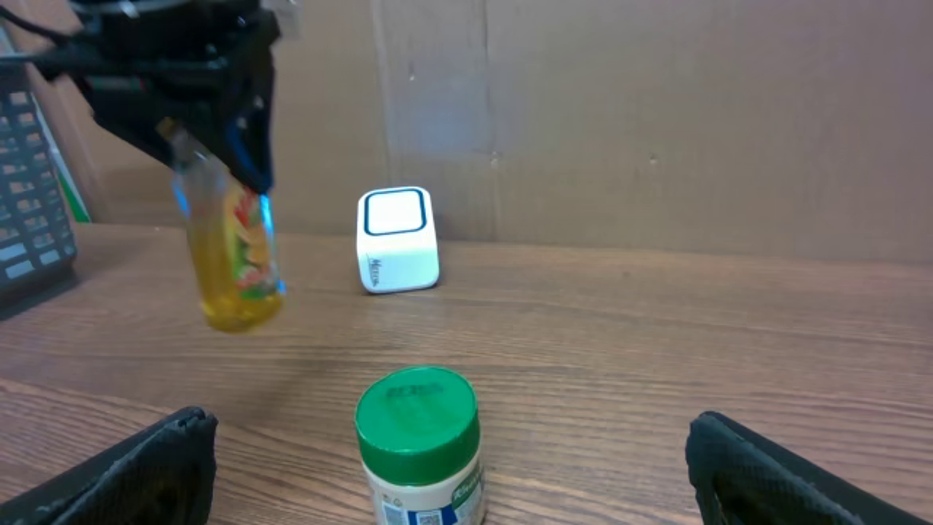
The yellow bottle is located 24.0 centimeters from the end effector's fingertips.
